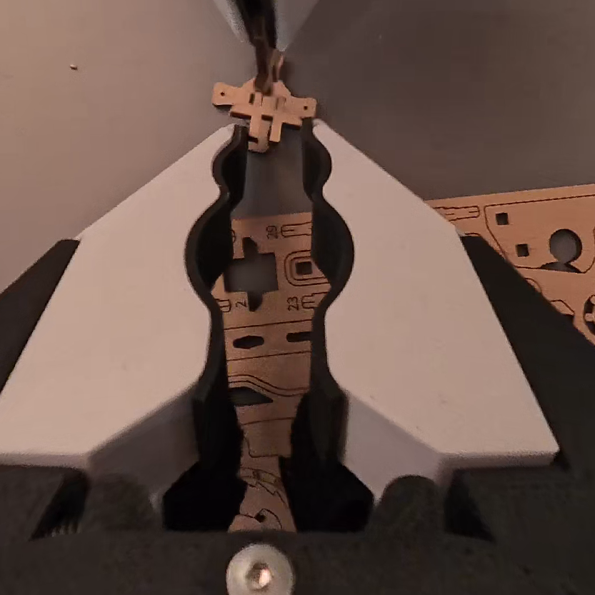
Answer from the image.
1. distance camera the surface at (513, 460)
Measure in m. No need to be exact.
The depth is 0.07 meters.
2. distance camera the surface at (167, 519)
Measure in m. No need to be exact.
The depth is 0.16 meters.
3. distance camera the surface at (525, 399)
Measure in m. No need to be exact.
The depth is 0.07 meters.
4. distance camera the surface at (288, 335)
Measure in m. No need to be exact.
The depth is 0.16 meters.
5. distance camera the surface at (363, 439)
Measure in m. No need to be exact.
The depth is 0.07 meters.
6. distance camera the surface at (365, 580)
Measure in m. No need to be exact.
The depth is 0.06 meters.
